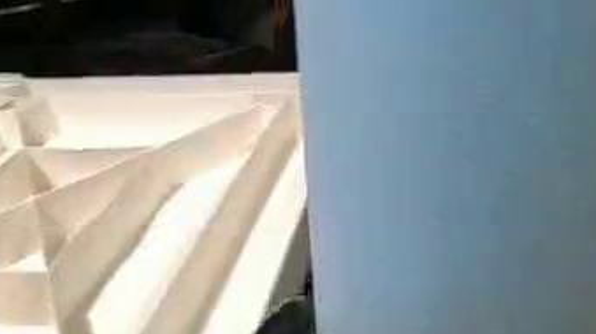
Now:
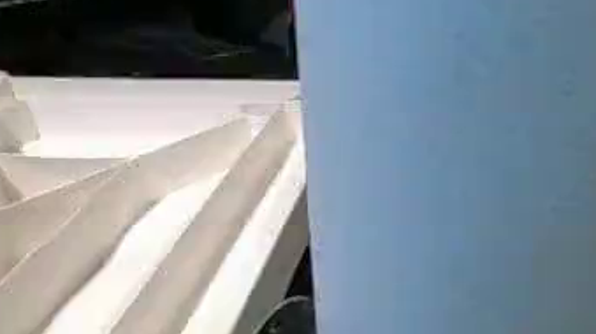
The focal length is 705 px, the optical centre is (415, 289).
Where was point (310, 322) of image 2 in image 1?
on the gripper
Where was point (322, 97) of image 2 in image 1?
on the gripper
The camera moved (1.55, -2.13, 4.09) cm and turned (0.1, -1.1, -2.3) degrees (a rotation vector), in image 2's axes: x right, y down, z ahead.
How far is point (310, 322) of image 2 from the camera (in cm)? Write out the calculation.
Match in image 1: it moves with the camera, so can't triangulate
Estimated depth ≈ 7.7 cm
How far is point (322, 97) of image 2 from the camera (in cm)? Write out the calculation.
Match in image 1: it moves with the camera, so can't triangulate
Estimated depth ≈ 5.8 cm
